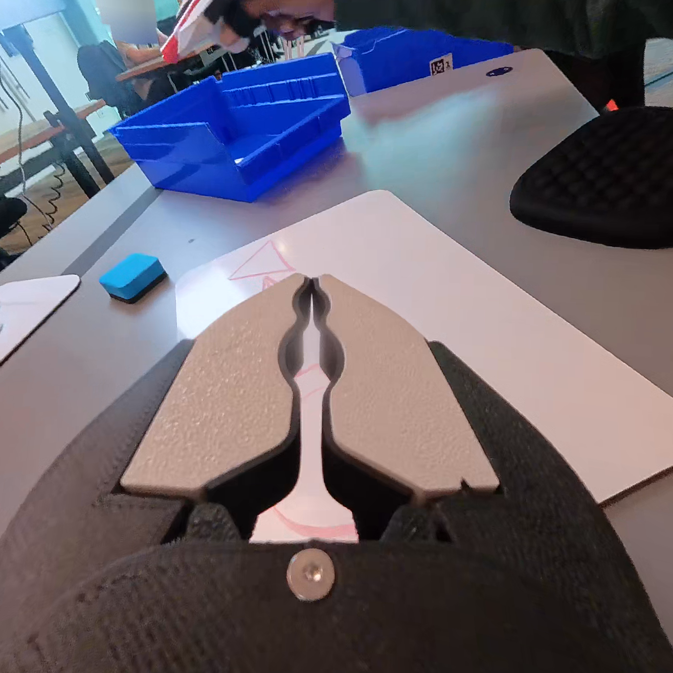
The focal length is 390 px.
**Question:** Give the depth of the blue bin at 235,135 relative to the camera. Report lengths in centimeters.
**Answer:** 68.5 cm.

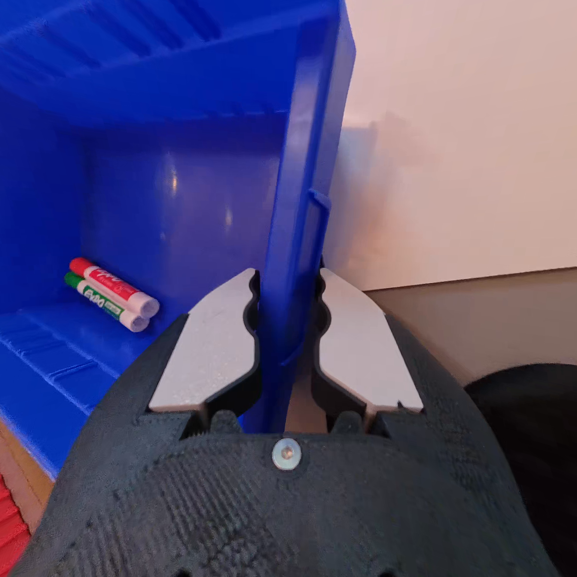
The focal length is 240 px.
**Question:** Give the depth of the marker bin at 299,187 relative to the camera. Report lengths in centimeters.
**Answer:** 9.4 cm.

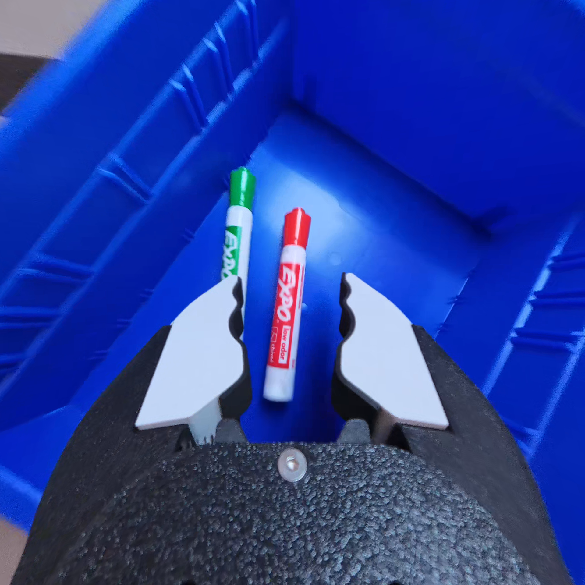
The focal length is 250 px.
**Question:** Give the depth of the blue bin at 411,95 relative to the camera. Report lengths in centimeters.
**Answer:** 13.9 cm.

